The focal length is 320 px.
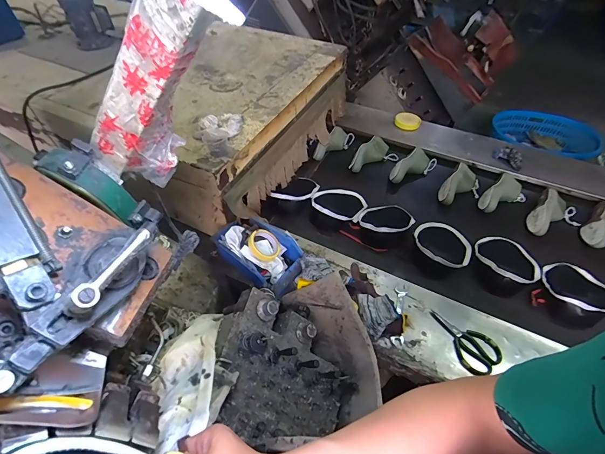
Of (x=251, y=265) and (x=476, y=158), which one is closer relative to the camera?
(x=251, y=265)

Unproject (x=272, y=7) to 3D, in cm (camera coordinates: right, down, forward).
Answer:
(-14.3, -104.7, 152.9)

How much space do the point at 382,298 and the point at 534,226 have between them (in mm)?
646

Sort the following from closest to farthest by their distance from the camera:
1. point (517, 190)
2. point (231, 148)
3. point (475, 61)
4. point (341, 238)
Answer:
point (231, 148) < point (341, 238) < point (517, 190) < point (475, 61)

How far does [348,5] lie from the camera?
140.6 cm

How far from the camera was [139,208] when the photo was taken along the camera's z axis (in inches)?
15.27

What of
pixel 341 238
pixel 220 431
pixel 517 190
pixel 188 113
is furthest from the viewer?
pixel 517 190

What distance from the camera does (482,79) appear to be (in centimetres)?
149.9

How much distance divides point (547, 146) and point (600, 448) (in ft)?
8.050

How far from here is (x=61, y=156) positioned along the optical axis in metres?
0.324

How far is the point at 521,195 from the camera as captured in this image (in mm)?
1197

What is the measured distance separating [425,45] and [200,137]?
3.650 feet

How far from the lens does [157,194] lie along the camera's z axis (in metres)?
0.993

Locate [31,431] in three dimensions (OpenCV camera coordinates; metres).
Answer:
(-0.240, 0.180, 0.283)

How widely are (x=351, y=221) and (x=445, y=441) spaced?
0.799m

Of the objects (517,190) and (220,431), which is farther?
(517,190)

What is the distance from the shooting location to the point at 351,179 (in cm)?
124.1

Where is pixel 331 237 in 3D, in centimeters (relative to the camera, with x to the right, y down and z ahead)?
(9.8, 3.6, 109.6)

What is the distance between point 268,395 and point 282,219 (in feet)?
1.879

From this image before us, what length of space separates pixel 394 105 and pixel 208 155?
1.070 metres

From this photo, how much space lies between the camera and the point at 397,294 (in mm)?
918

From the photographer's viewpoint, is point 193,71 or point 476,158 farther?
point 476,158

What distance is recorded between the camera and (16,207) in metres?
0.261
